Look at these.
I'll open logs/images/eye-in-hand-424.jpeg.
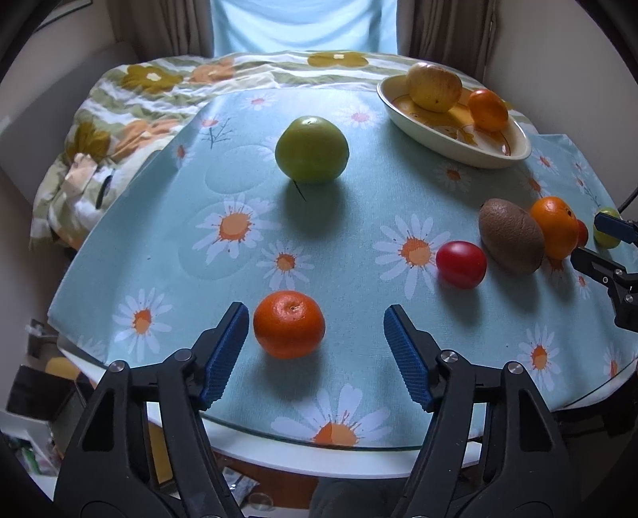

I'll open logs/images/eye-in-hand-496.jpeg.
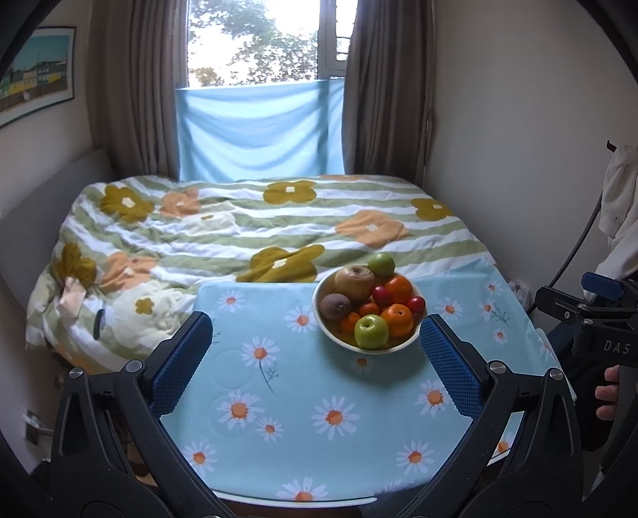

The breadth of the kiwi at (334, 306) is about 5.1 cm.
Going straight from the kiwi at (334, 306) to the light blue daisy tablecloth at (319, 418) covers 17.5 cm.
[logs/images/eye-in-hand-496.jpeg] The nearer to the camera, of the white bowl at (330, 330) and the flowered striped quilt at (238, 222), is the white bowl.
